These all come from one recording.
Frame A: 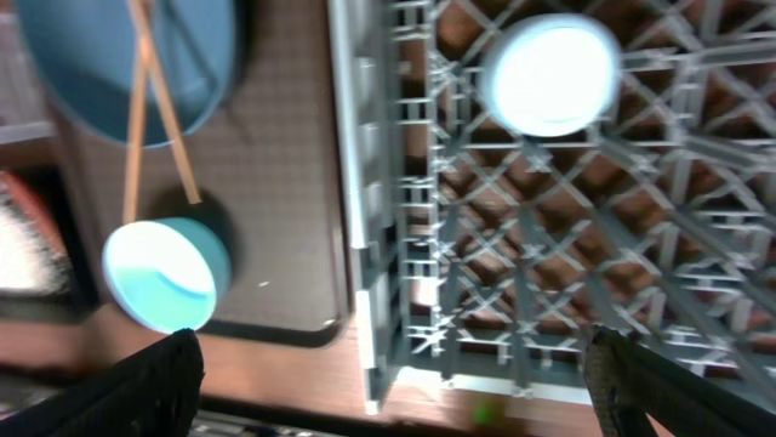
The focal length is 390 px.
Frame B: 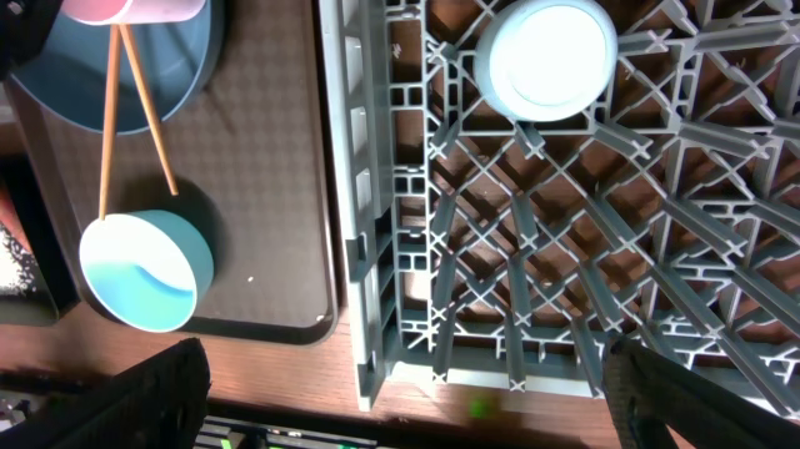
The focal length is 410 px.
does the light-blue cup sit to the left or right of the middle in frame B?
left
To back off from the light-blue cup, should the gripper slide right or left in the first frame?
right
